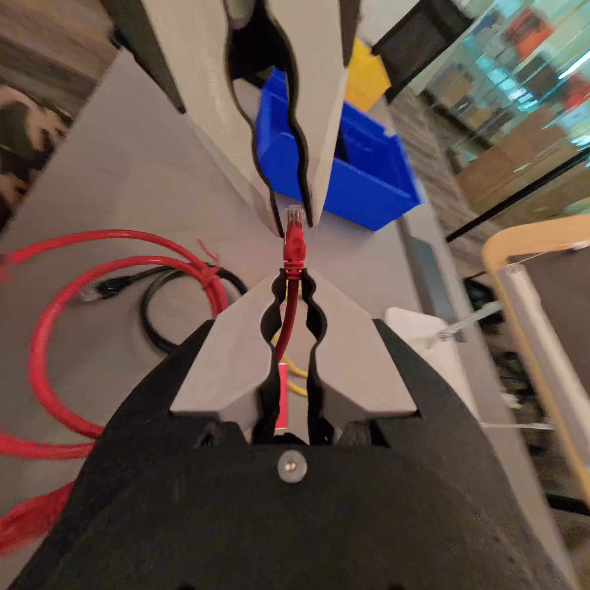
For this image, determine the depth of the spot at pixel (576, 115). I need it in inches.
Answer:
158.6
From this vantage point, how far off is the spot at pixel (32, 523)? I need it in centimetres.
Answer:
10.5
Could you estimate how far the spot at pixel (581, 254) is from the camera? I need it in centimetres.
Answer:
29.9
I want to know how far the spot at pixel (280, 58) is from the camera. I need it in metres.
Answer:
0.105
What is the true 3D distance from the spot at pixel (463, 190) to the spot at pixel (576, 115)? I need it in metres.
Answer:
3.175
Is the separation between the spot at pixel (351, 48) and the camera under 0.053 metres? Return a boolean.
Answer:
False
